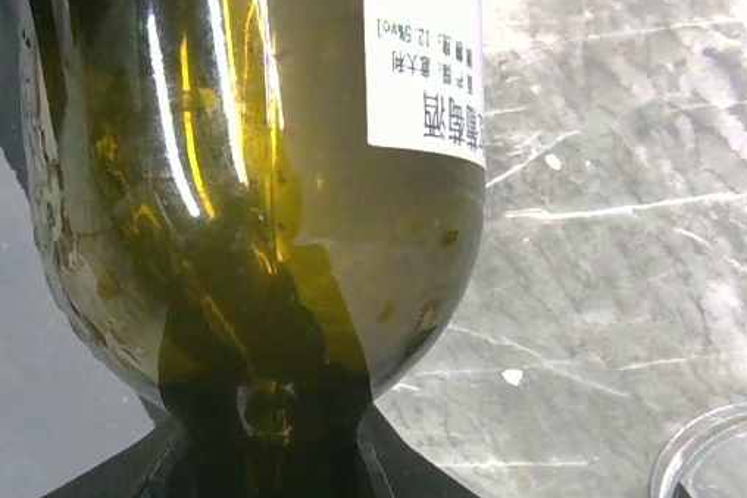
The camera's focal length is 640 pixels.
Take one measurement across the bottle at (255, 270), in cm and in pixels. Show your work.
Physical span: about 7.5 cm
Edge pixels: (46, 270), (469, 270)
Apparent span = 469 - 46 = 423 px
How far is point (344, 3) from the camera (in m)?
0.090
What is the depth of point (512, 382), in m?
0.325
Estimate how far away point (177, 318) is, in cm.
9.9
